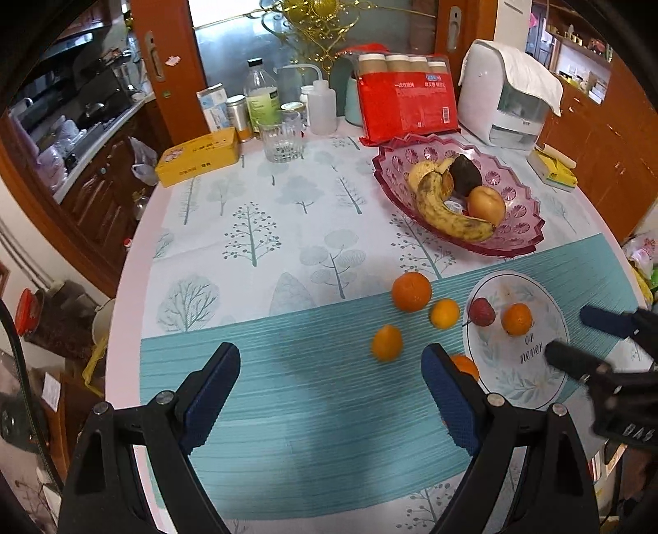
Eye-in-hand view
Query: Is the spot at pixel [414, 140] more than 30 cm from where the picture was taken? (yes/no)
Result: Yes
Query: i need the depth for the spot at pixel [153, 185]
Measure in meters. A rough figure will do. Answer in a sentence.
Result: The camera sees the spot at pixel [153, 185] at a depth of 1.30 m.
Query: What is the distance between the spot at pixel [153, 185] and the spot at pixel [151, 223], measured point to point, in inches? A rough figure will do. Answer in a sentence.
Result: Between the spot at pixel [153, 185] and the spot at pixel [151, 223], the distance is 53 in.
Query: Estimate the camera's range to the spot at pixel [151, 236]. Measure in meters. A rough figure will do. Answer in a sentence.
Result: The spot at pixel [151, 236] sits 0.36 m from the camera.
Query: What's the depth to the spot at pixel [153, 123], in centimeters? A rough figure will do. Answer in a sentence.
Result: From where the picture was taken, the spot at pixel [153, 123] is about 132 cm away.
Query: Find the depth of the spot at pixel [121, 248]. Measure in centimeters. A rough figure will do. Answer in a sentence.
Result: From where the picture was taken, the spot at pixel [121, 248] is about 103 cm away.
